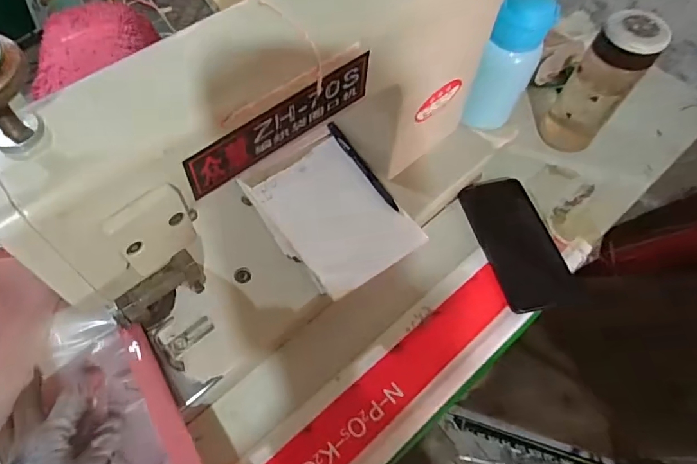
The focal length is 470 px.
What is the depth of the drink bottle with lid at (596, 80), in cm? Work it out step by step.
Opposite edges: (653, 13), (548, 145)
Physical span: about 20.7 cm
Apparent span = sqrt((653 - 548)^2 + (145 - 13)^2) = 169 px
Depth = focal length * physical span / apparent span = 470 * 20.7 / 169 = 57.6 cm
